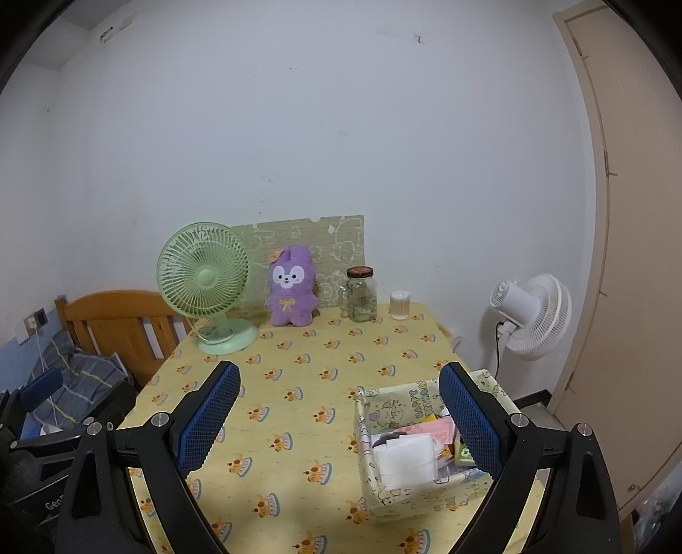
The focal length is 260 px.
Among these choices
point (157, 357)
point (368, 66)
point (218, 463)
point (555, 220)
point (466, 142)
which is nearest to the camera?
point (218, 463)

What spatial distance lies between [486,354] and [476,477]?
2.881ft

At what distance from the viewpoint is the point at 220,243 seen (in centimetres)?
50.3

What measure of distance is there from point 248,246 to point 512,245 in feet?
2.915

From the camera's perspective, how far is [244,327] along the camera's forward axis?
68.5 cm

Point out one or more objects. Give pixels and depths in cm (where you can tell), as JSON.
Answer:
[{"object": "white floor fan", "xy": [533, 313], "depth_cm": 64.0}, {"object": "beige door", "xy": [627, 256]}]

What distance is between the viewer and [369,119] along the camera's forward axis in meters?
0.635

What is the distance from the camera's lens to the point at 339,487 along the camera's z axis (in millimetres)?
273

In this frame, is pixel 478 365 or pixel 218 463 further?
pixel 478 365

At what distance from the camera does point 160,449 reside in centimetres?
5.2

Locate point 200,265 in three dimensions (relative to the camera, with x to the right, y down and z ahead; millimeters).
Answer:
(-284, -54, 485)

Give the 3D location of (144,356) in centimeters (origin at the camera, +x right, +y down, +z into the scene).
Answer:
(-80.2, 26.7, 84.3)

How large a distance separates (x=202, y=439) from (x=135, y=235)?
37.75 inches

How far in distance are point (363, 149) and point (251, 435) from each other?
0.738 meters

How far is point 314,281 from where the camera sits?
731 mm

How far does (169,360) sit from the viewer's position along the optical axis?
1.835 ft

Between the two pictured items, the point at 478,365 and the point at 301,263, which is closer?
the point at 301,263

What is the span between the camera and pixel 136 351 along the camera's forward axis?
2.728 ft
